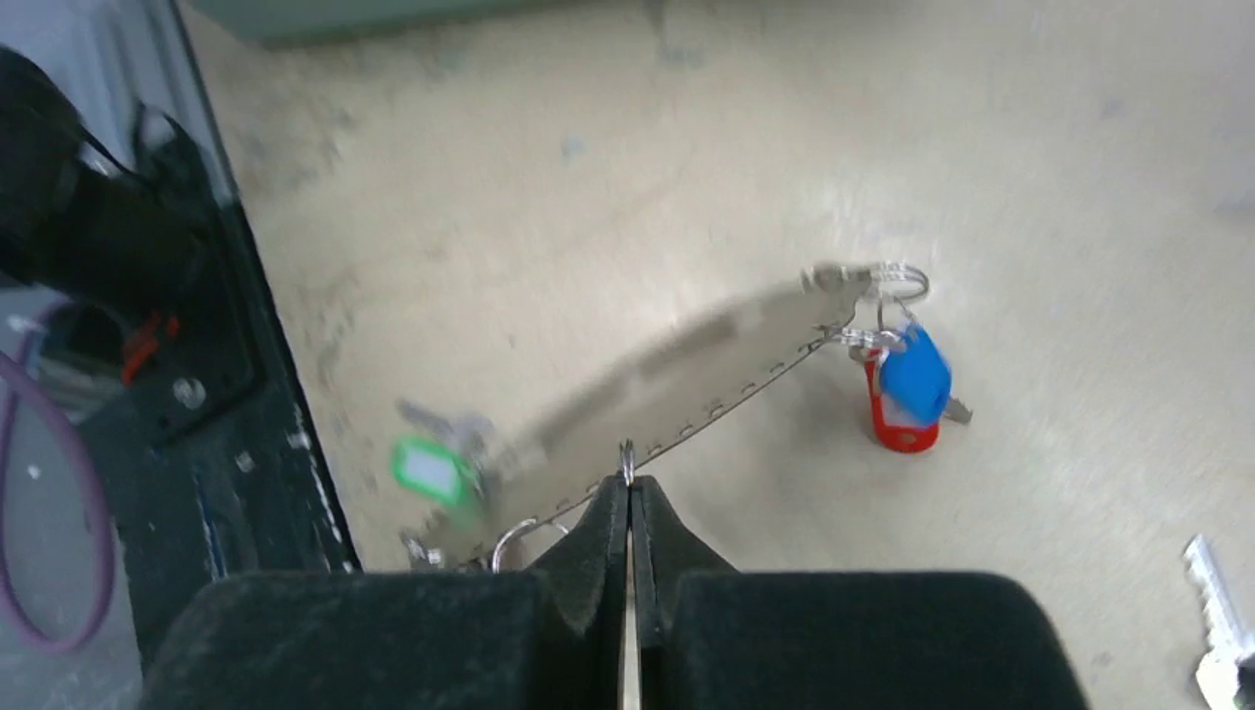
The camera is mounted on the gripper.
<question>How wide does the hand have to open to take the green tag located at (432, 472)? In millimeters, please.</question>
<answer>That'd be about 22 mm.</answer>
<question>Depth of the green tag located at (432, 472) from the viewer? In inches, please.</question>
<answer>Around 11.3 in.</answer>
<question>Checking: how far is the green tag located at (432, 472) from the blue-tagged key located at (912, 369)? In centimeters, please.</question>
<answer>About 20.3 cm, straight-line.</answer>
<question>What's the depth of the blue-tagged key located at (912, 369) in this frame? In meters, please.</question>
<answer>0.205 m from the camera.</answer>
